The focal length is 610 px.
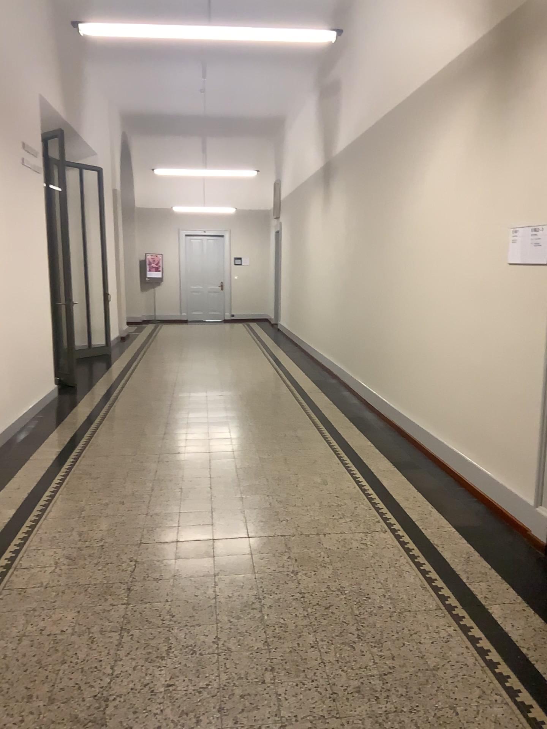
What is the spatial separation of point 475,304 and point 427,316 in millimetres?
893

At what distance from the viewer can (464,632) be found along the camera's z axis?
2.52 metres

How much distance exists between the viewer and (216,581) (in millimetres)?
2926

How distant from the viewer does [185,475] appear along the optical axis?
4.34 meters

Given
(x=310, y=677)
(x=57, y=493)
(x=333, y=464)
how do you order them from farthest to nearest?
(x=333, y=464)
(x=57, y=493)
(x=310, y=677)

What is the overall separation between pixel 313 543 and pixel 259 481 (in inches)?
39.1

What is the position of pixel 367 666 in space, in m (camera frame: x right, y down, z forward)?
(0.36, 1.18, 2.31)

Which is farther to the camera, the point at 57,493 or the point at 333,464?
the point at 333,464

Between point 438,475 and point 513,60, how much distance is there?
2.75 meters

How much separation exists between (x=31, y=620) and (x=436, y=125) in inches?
170

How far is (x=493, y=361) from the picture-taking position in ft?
12.6

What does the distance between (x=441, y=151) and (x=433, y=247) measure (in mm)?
731

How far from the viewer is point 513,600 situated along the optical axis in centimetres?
277

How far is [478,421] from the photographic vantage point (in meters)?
4.06

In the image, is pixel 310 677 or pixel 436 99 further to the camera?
pixel 436 99

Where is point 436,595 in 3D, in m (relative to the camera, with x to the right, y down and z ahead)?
(0.75, 1.10, 2.80)

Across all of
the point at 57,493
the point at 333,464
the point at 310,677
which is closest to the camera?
the point at 310,677

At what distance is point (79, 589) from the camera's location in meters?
2.84

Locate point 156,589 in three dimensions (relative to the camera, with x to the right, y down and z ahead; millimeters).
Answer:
(-543, 1093, 2844)

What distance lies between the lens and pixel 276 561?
3125 millimetres

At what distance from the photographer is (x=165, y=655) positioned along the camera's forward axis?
7.77 feet

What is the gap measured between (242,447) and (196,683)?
2.81 meters
